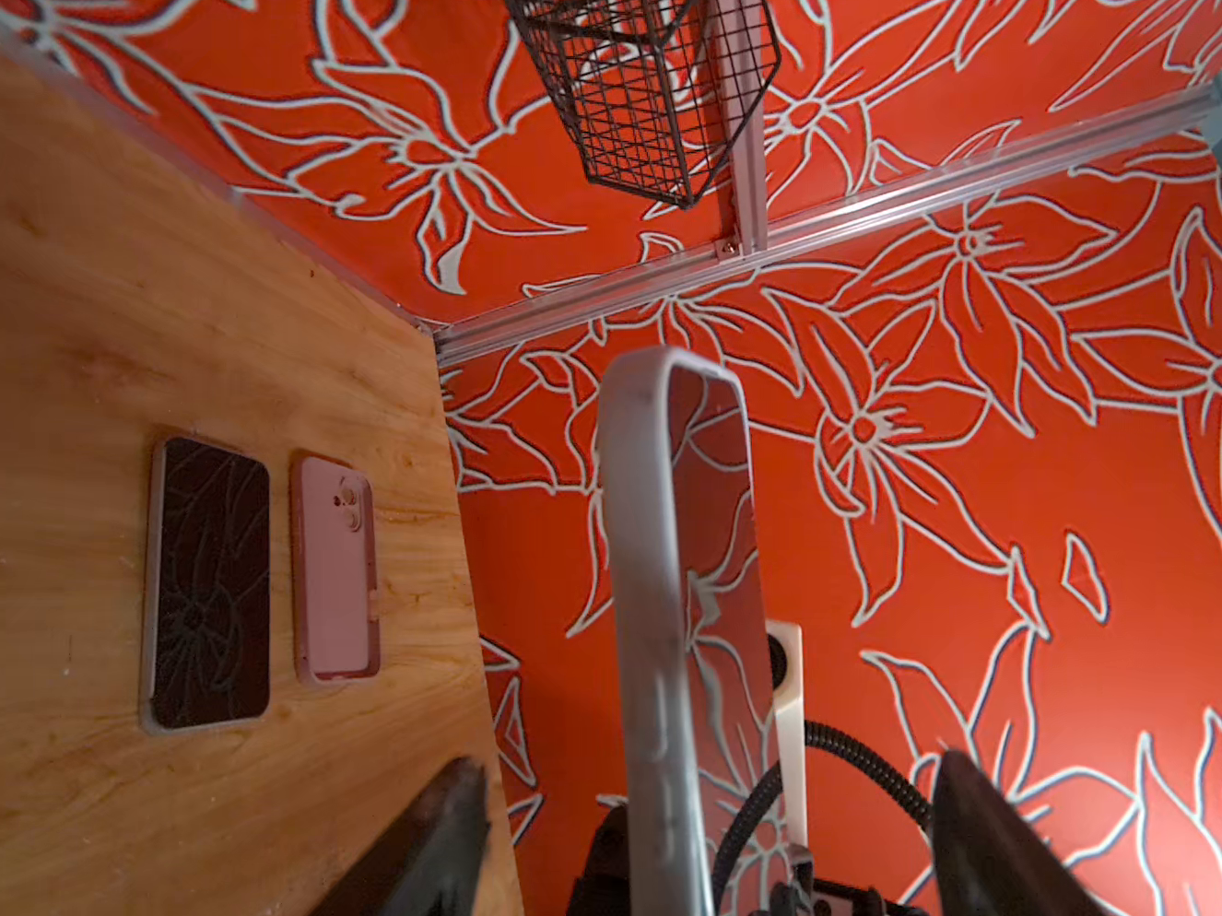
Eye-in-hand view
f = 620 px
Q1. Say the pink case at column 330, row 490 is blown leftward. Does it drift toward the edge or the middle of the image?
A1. The edge.

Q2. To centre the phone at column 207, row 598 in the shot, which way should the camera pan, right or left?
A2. Left.

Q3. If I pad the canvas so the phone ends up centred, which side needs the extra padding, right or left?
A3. Left.

